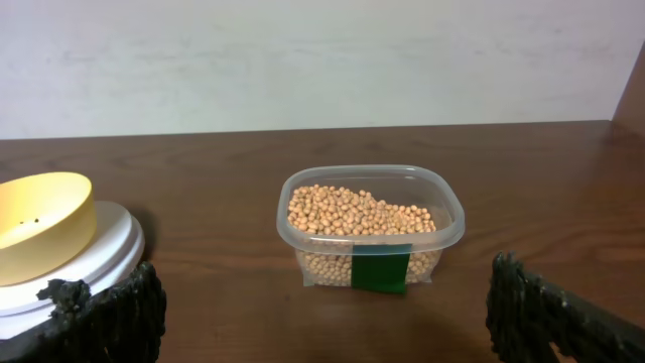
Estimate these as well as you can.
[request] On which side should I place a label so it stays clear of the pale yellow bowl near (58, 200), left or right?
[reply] Right.
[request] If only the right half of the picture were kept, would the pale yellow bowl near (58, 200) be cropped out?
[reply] Yes.
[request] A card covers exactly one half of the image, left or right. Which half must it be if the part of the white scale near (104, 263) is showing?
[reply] Right.
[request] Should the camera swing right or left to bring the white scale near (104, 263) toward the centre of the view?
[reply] Left.
